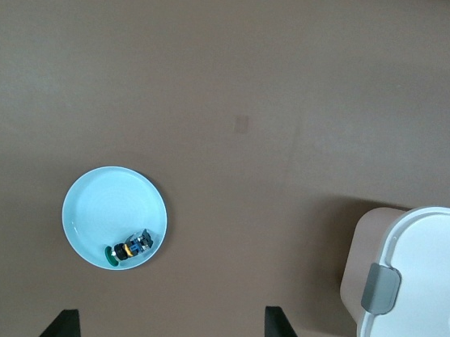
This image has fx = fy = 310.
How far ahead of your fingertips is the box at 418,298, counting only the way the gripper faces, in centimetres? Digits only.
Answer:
23.0
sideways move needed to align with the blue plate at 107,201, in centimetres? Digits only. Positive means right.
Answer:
-14.6
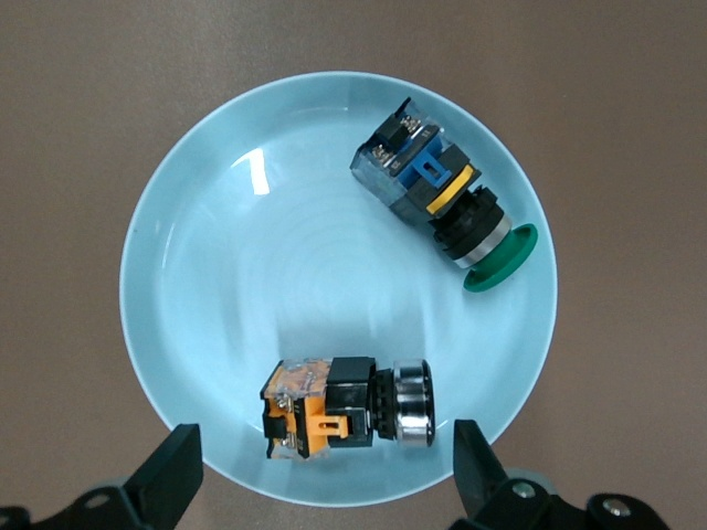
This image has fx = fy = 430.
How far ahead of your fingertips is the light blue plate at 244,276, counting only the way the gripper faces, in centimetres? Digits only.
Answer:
3.6
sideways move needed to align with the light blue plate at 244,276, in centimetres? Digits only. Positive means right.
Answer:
-4.1
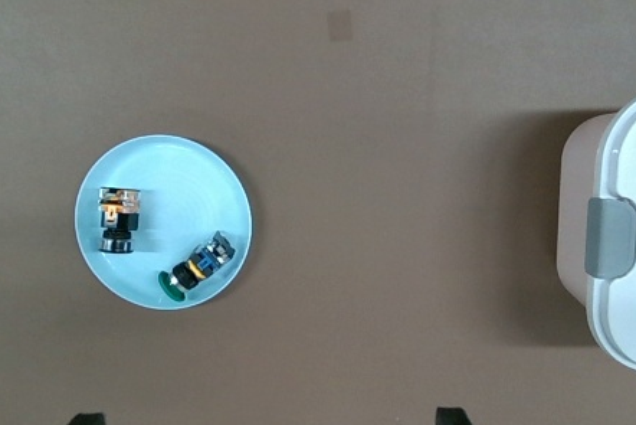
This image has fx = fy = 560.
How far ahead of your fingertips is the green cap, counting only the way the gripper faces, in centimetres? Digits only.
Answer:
41.8
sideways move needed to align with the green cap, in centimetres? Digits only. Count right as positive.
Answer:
-13.5
